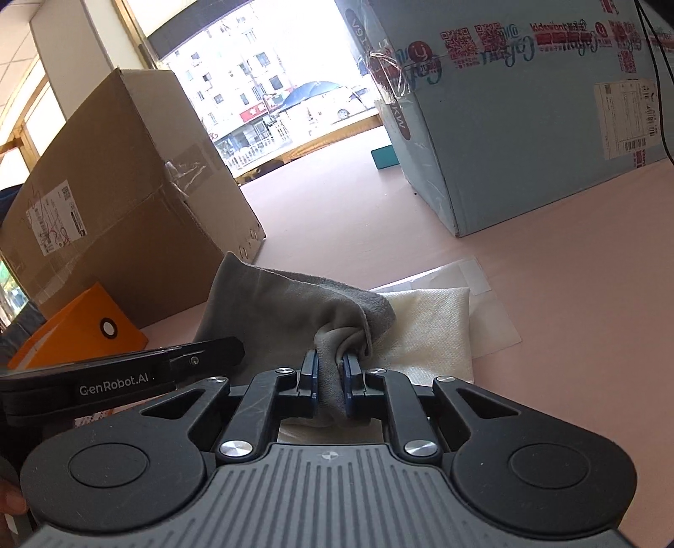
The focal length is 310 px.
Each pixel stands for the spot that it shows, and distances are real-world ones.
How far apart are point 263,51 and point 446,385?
3.604 m

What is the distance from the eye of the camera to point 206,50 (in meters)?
2.524

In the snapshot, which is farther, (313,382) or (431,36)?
(431,36)

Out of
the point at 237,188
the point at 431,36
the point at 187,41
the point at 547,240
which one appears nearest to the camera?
the point at 431,36

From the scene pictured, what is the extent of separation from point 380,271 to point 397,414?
0.177m

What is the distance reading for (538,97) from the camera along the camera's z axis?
161mm

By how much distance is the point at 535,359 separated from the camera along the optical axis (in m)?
0.123

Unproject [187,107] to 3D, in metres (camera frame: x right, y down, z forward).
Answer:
(-0.174, -0.217, 0.318)

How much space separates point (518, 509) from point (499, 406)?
0.036 m

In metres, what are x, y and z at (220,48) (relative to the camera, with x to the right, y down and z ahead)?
(-1.147, -2.503, 2.531)

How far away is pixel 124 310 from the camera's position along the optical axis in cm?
35.8

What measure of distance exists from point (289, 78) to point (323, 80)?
0.360 meters

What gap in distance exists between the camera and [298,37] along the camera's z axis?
2.544 m

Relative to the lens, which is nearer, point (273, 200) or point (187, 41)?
point (273, 200)

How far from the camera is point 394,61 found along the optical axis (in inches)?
6.45

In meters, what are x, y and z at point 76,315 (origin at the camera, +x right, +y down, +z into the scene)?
(-0.266, 0.036, 0.255)

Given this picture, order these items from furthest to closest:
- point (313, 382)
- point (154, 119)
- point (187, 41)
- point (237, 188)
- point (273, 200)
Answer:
point (187, 41), point (273, 200), point (237, 188), point (154, 119), point (313, 382)

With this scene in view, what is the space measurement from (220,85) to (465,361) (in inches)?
143.69

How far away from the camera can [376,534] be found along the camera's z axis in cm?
3.5

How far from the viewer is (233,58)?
8.627 feet

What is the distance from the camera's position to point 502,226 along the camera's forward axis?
0.215m

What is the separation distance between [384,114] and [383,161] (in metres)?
0.199

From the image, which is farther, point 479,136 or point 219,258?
point 219,258
